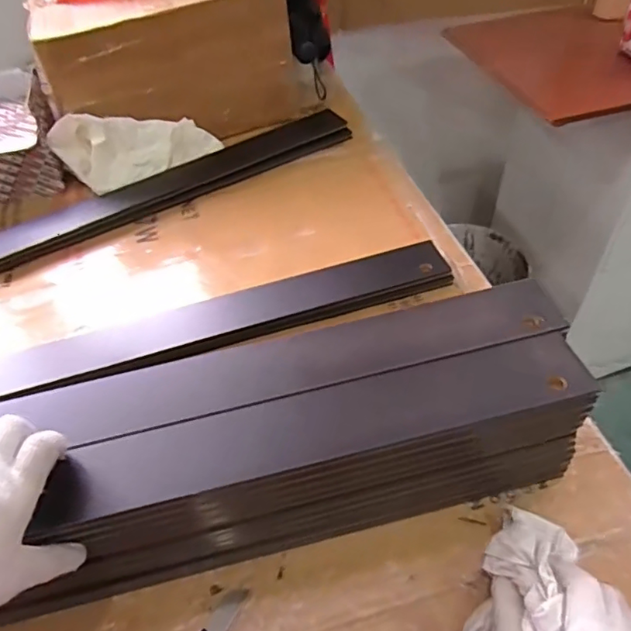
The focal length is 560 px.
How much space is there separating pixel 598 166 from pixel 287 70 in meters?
0.594

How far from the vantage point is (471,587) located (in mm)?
457

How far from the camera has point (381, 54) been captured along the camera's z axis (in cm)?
117.0

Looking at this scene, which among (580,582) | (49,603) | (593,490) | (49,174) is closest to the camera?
(580,582)

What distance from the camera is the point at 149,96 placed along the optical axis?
2.709 feet

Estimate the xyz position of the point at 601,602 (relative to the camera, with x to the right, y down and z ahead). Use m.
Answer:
(0.195, 0.196, 0.390)

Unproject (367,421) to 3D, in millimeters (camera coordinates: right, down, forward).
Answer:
(44, 91, 486)

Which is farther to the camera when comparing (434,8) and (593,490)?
(434,8)

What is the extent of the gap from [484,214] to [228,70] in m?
0.976

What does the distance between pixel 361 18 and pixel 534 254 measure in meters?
0.616

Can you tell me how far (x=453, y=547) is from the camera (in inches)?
19.05

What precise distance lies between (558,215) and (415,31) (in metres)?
0.479

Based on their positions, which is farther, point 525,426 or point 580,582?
point 525,426

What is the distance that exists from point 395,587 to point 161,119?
2.369 ft

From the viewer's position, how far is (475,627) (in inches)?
16.55

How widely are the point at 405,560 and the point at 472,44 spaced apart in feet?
3.165

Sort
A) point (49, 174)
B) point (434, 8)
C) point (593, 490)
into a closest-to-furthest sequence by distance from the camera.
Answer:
point (593, 490)
point (49, 174)
point (434, 8)

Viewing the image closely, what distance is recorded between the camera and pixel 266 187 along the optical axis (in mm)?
847

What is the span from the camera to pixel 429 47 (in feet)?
3.833

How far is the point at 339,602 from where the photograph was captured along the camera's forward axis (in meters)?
0.461

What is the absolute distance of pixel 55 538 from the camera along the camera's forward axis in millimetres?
380

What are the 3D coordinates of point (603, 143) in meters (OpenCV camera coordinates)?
(0.514, -0.309, 1.004)

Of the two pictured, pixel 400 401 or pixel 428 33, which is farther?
pixel 428 33
